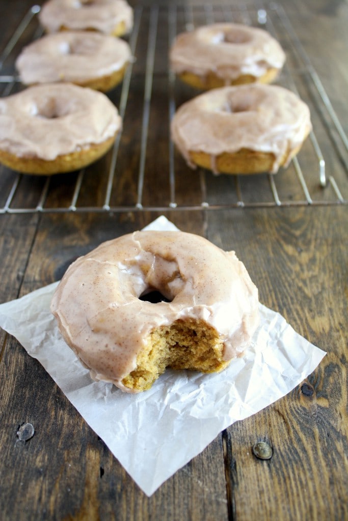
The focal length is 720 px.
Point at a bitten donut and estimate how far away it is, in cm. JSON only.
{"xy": [156, 326], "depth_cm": 28.1}
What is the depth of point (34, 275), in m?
0.351
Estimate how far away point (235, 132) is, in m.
0.380
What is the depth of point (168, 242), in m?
0.316
